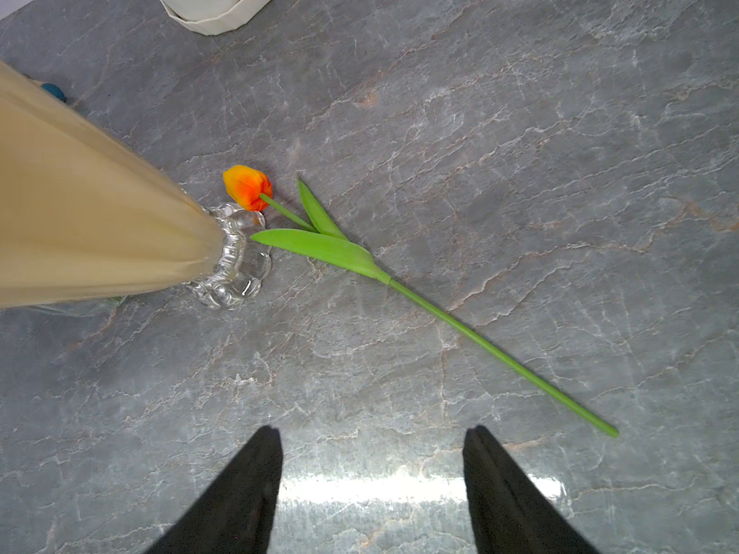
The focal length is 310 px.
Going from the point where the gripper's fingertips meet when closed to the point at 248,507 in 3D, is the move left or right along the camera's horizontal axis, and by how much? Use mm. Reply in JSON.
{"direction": "left", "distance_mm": 29}

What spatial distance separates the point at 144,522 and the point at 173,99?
1.249ft

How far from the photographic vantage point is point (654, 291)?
192mm

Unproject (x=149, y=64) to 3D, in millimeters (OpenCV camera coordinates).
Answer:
(-249, -223, 344)

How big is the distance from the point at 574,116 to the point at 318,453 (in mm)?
295

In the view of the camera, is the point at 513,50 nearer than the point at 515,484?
No

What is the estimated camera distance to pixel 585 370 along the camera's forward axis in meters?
0.20

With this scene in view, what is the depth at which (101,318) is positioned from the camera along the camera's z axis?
32.0 centimetres

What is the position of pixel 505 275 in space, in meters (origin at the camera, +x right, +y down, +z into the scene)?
(0.094, -0.001, 0.217)

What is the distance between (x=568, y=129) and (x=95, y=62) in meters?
0.52

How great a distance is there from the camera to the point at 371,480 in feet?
0.74

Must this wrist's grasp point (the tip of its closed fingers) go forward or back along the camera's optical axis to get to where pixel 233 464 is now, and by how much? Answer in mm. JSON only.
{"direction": "back", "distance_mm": 19}

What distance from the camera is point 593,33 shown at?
0.715ft

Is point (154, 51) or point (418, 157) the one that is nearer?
point (418, 157)

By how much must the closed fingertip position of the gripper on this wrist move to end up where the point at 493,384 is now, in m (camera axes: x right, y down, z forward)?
(0.083, 0.019, 0.115)

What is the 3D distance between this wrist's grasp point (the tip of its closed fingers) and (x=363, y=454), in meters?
0.15

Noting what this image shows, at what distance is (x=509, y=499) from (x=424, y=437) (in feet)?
0.54

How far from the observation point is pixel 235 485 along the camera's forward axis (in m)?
0.07

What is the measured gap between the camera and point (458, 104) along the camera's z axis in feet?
0.79

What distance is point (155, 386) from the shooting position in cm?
29.1

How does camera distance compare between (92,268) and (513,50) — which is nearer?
(92,268)

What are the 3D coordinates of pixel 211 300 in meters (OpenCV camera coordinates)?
(-0.137, 0.019, 0.269)

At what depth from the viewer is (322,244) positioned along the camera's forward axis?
0.24m

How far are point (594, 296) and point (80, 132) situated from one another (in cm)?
29.1

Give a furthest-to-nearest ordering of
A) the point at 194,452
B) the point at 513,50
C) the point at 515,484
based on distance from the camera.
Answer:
the point at 194,452, the point at 513,50, the point at 515,484

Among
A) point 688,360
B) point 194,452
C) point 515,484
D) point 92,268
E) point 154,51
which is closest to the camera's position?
point 515,484

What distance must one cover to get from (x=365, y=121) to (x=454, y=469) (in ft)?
0.84
